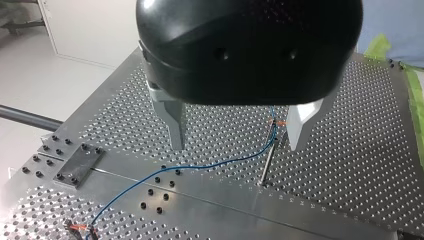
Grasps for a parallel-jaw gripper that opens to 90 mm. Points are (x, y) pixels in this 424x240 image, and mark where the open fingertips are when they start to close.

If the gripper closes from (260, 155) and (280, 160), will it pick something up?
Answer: Yes

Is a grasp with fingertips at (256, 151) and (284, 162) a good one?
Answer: Yes

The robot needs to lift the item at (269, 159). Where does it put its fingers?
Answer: [[262, 155], [277, 160]]

